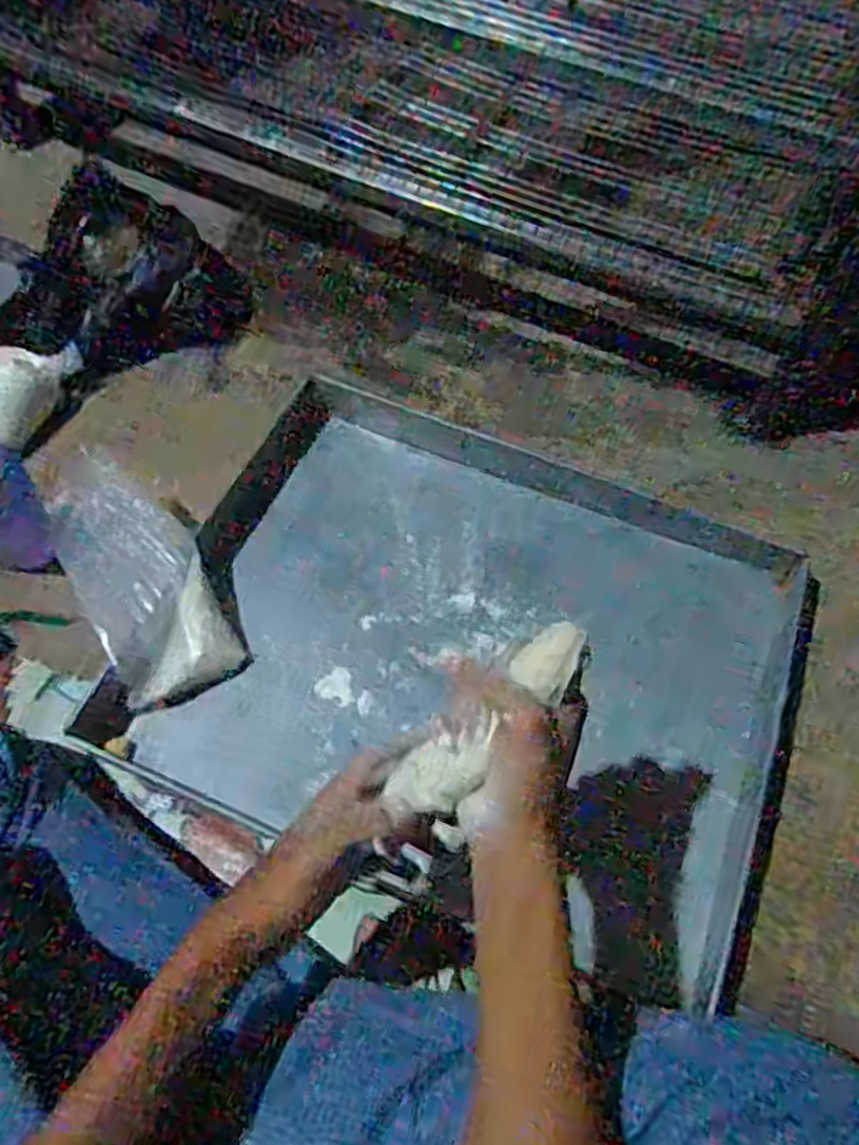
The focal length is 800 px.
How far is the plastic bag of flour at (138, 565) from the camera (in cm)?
70.3
